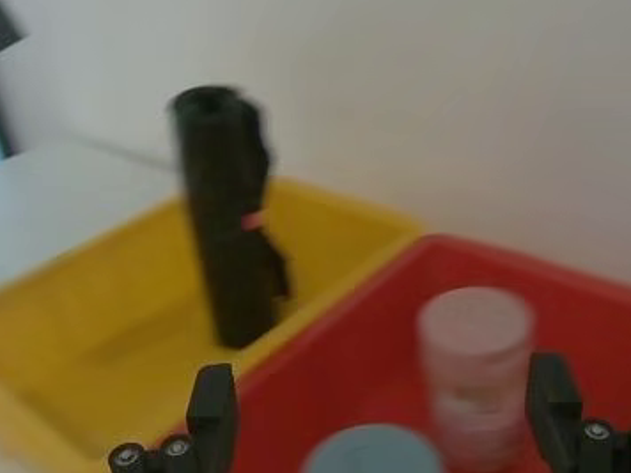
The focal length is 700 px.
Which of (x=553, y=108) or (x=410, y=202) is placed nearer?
(x=553, y=108)

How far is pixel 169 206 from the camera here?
473 mm

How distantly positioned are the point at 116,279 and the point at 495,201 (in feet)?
0.828

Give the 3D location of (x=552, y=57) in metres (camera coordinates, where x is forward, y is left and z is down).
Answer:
(0.389, -0.135, -0.102)

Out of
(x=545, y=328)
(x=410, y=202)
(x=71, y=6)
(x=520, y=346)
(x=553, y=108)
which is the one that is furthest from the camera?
(x=71, y=6)

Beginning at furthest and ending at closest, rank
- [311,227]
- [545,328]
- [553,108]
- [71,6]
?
[71,6]
[311,227]
[553,108]
[545,328]

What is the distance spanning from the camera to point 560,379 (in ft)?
0.527

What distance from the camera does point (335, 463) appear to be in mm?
249

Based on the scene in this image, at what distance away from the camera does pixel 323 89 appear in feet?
1.690

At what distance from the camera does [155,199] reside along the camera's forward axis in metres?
0.635

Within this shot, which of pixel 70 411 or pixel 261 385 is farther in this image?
pixel 70 411

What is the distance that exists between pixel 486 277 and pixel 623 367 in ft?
0.274

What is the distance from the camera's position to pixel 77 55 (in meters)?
0.715

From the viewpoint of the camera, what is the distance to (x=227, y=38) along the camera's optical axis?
21.98 inches

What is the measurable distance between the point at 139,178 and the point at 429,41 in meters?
0.350

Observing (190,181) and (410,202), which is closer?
(190,181)

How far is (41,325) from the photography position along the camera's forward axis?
423mm

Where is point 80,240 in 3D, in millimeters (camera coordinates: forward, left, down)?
(585, 192, 3)

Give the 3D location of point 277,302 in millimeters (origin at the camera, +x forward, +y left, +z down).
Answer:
(453, 24, 42)

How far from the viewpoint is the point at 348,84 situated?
1.633ft

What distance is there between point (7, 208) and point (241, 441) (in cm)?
43.3

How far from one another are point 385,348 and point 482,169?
0.482 ft

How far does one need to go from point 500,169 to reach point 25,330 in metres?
0.306
